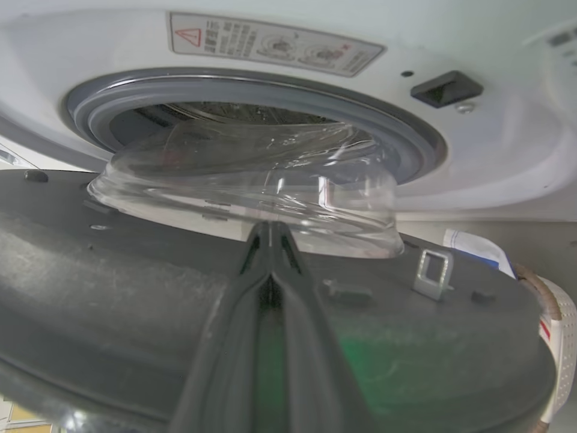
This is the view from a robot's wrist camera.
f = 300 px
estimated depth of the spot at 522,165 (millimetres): 223
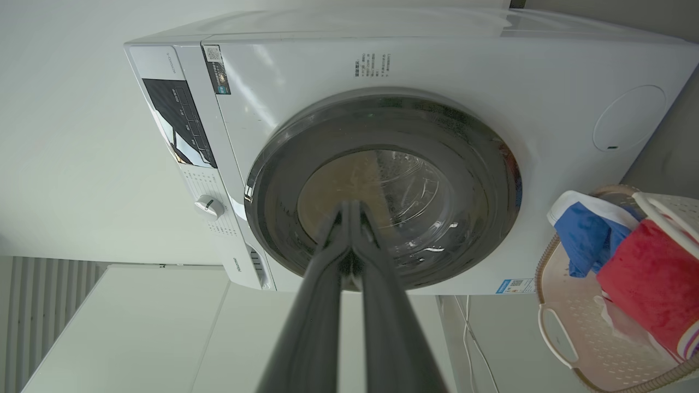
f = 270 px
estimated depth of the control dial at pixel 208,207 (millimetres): 521
